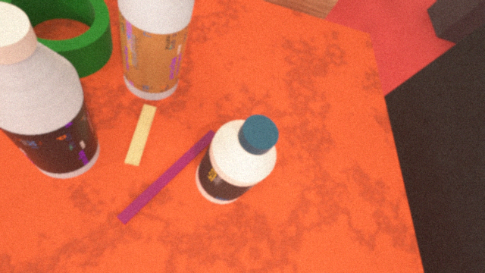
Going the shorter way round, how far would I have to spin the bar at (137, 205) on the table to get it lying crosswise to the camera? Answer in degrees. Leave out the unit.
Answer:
51
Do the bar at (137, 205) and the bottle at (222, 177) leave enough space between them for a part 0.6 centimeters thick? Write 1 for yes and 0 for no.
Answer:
1
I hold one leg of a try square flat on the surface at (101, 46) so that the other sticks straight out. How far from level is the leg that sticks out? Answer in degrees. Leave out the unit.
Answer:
0
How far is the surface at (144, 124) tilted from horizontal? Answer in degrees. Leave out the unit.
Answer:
0
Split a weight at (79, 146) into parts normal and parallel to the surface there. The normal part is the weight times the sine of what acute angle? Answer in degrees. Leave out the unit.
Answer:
0
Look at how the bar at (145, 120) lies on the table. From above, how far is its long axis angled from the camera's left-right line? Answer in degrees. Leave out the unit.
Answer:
83
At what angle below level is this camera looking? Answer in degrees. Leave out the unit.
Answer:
59
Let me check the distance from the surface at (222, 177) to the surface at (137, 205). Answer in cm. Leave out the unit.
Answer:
9.9
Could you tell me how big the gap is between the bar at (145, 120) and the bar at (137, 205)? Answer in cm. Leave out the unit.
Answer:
2.4
